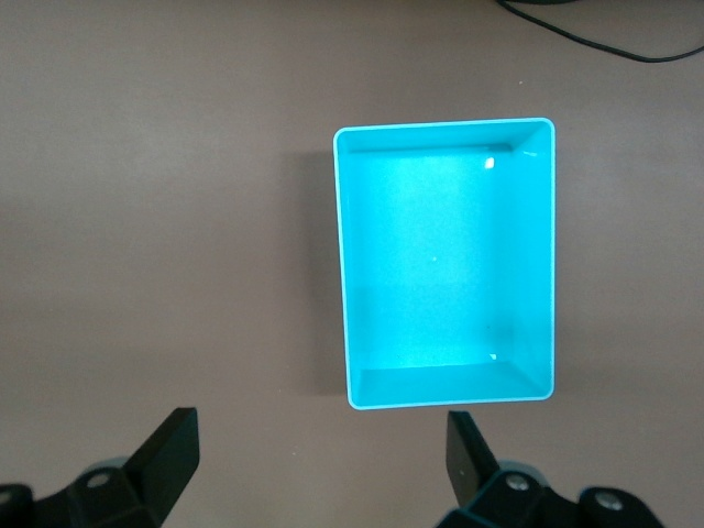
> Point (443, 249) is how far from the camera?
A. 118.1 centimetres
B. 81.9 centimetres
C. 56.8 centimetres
C.
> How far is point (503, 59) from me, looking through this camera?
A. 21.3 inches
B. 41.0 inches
A.
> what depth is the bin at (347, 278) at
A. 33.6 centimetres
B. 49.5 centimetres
B.
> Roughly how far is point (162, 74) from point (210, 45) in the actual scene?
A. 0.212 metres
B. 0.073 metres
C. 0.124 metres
B.
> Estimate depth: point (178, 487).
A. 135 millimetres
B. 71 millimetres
A.
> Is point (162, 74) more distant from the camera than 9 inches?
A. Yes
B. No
A.
